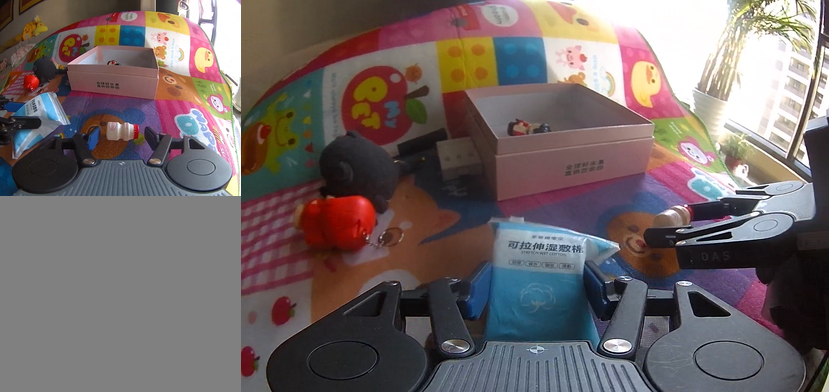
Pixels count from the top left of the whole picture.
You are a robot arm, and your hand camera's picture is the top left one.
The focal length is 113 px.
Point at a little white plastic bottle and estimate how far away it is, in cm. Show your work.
Pixel: (122, 131)
Edges: (106, 130), (138, 132)
Span in pixels = sqrt((138 - 106)**2 + (132 - 130)**2) = 32 px
Real span ~ 4.2 cm
Distance from the camera = focal length * real span / span in pixels = 113 * 4.2 / 32 = 14.8 cm
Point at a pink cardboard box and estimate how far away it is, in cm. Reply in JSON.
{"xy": [114, 84], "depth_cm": 22.4}
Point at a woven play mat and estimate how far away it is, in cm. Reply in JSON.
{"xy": [173, 108], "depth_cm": 20.7}
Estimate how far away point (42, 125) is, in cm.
13.8
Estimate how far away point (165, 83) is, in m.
0.281
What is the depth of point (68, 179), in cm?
3.9
